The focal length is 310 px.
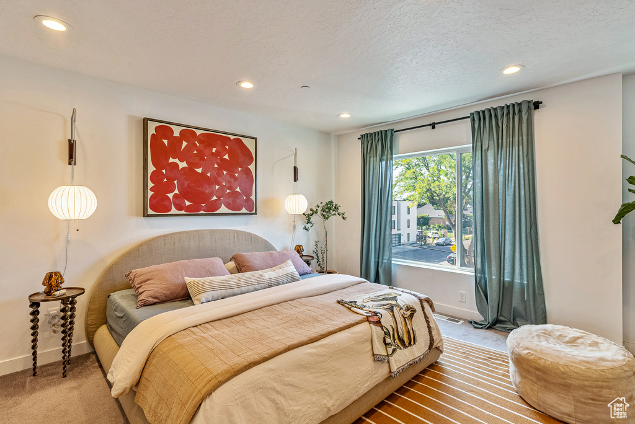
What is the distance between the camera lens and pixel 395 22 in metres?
1.96

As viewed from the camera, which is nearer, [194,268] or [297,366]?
[297,366]

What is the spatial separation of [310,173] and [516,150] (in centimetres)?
256

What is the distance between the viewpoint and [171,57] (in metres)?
2.40

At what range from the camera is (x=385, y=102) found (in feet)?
11.3

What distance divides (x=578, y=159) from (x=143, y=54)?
381 centimetres

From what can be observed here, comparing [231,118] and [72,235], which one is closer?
[72,235]

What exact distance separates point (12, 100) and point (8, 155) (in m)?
0.44

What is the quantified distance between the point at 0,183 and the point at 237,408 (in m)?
2.55

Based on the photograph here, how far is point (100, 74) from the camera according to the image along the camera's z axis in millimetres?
2709

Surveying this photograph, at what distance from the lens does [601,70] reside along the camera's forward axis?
8.74ft

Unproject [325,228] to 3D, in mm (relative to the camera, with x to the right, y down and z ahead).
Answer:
(120, 253, 4812)

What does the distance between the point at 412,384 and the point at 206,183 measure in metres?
2.74

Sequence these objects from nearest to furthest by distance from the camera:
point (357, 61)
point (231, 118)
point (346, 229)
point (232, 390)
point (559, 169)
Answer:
point (232, 390), point (357, 61), point (559, 169), point (231, 118), point (346, 229)

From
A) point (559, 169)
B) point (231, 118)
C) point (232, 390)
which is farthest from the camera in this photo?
point (231, 118)

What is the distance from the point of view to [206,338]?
1780 millimetres

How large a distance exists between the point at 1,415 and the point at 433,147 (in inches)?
176

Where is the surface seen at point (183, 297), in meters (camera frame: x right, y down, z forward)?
(-1.15, 0.73, 2.68)

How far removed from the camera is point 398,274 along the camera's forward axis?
4238 mm

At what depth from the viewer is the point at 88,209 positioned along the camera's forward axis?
102 inches

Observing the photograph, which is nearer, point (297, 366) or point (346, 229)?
point (297, 366)

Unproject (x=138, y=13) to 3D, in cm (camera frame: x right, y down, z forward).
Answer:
(-107, -118, 186)

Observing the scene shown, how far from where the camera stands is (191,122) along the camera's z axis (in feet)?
11.1
